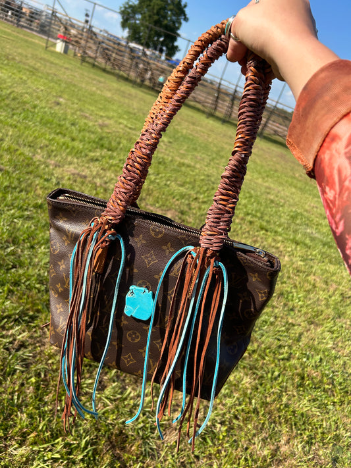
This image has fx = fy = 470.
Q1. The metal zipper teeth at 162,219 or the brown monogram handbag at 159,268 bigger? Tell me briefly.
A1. The brown monogram handbag wins.

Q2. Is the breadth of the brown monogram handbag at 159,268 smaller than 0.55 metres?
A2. yes

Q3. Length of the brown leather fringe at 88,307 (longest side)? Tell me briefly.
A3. 0.340 metres or so.

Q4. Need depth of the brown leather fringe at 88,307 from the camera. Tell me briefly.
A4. It's roughly 0.778 metres from the lens.

